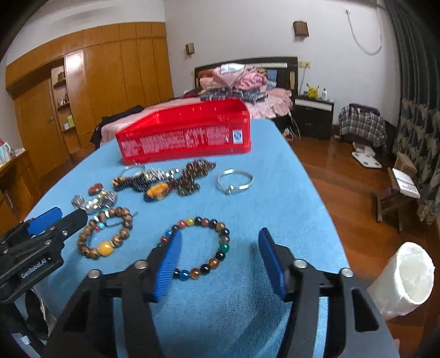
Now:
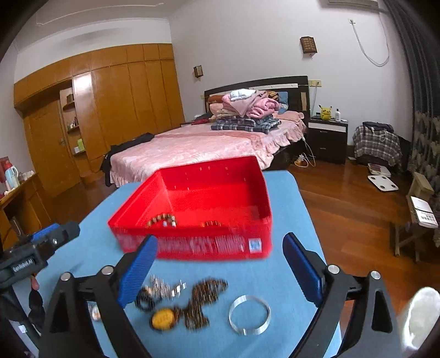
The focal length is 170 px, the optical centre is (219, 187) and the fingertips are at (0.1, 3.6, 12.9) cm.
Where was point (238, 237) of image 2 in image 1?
[224, 129]
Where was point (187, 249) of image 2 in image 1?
[183, 142]
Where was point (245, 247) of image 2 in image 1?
[229, 138]
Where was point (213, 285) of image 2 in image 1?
[203, 162]
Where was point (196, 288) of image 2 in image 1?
[189, 164]
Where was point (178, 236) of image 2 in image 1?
[176, 130]
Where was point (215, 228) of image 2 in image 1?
[206, 120]
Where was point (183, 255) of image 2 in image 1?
[179, 149]
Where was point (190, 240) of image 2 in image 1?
[186, 133]
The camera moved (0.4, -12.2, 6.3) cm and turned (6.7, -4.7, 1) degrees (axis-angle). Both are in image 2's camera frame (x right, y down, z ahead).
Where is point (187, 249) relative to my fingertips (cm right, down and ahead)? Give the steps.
Match in image 1: (183, 142)
Lens distortion: too large to triangulate
Estimated depth: about 21.2 cm
Right of the camera: about -4.3 cm
Down from the camera: about 8.2 cm
Offset = (right, down, depth) - fingertips = (-4.3, 8.2, 21.2) - (0.1, 3.6, 12.9) = (-4.4, 4.6, 8.3) cm
Between the fingers? no
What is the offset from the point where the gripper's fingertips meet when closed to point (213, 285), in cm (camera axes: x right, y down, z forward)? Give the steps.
Match in image 1: (203, 162)
Lens distortion: too large to triangulate
Estimated depth: about 17.8 cm
Right of the camera: about -0.8 cm
Down from the camera: about 11.6 cm
Offset = (right, down, depth) - fingertips = (-0.8, 11.6, 17.8) - (0.1, 3.6, 12.9) = (-0.9, 8.0, 4.9) cm
Between the fingers? no
